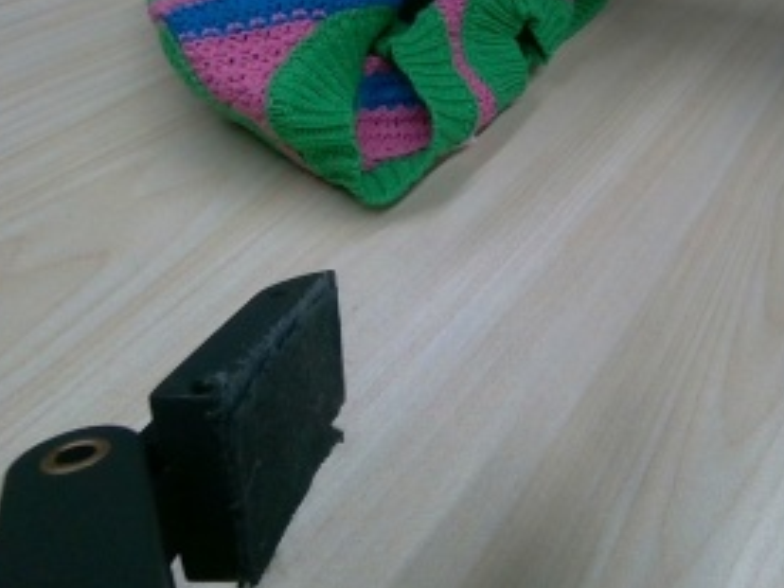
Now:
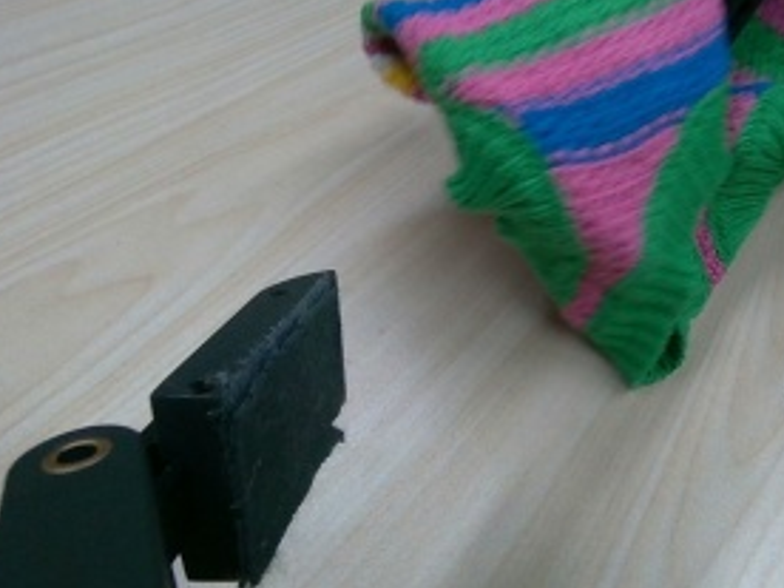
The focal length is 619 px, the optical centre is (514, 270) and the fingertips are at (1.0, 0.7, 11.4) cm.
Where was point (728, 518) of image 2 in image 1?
[722, 501]
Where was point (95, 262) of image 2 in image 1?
[43, 238]
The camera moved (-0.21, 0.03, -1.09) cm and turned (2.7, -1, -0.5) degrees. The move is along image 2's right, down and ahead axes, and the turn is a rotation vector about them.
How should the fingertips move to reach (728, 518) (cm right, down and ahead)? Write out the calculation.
Match in image 1: (722, 501)
Lens distortion: small
Without the rotation = (722, 501) rotated by (-2.7, 1, 0.5) degrees = (736, 538)
Disparity in y = 538 - 518 = 20 px
Pixels from centre = 538 - 270 = 268 px
Depth = (focal length × move down - pixels from centre × move ahead) / disparity = (619 × 0.03 - 268 × (-1.09)) / 20 = (18.57 - (-292.12)) / 20 = 310.69 / 20 = 15.5 cm
Right of the camera = (x - centre x) × depth / focal length = (728 - 514) × 15.5 / 619 = 5.4 cm
Down from the camera = (y - centre y) × depth / focal length = (518 - 270) × 15.5 / 619 = 6.2 cm
From the fingertips = (right, down, depth) - fingertips = (5.4, 6.2, 15.5) - (1.0, 0.7, 11.4) = (4.4, 5.5, 4.1) cm
If I closed now, would that point be between the fingertips? no
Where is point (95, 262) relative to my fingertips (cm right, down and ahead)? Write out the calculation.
Match in image 1: (43, 238)
Lens distortion: small
Without the rotation = (43, 238) rotated by (-2.7, 1, 0.5) degrees = (61, 263)
Disparity in x = 61 - 95 = -34 px
Pixels from centre = 61 - 514 = -453 px
Depth = (focal length × move right - pixels from centre × move ahead) / disparity = (619 × (-0.21) - (-453) × (-1.09)) / (-34) = (-129.99 - 493.77) / (-34) = -623.76 / (-34) = 18.3 cm
Right of the camera = (x - centre x) × depth / focal length = (95 - 514) × 18.3 / 619 = -12.4 cm
Down from the camera = (y - centre y) × depth / focal length = (262 - 270) × 18.3 / 619 = -0.2 cm
From the fingertips = (right, down, depth) - fingertips = (-12.4, -0.2, 18.3) - (1.0, 0.7, 11.4) = (-13.4, -0.9, 6.9) cm
If I closed now, would that point be between the fingertips? no
